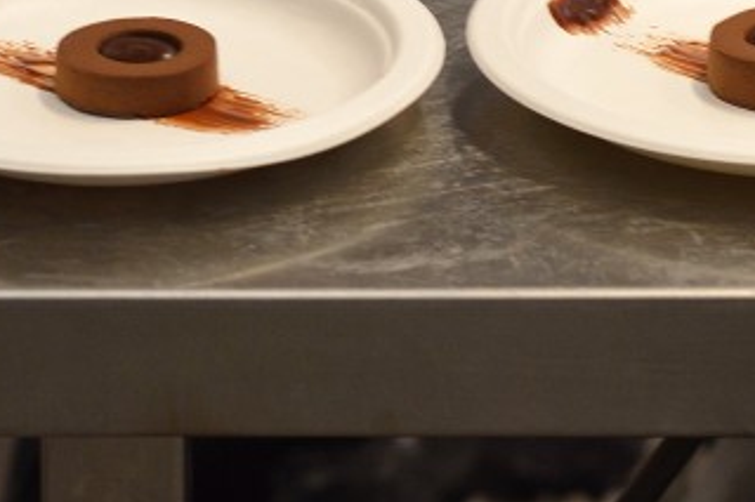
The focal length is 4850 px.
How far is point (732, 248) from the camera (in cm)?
170.0
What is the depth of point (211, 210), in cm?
172.2
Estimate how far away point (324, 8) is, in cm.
179.0
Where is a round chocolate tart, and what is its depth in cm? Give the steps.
Pixel: (135, 69)
Endpoints: (53, 71), (215, 64)
Span in pixels = √((215 − 53)² + (71 − 64)²) = 162 px
True span ≈ 5.8 cm
Distance = focal length × true span ÷ span in pixels = 4850 × 5.8 ÷ 162 = 173.6 cm
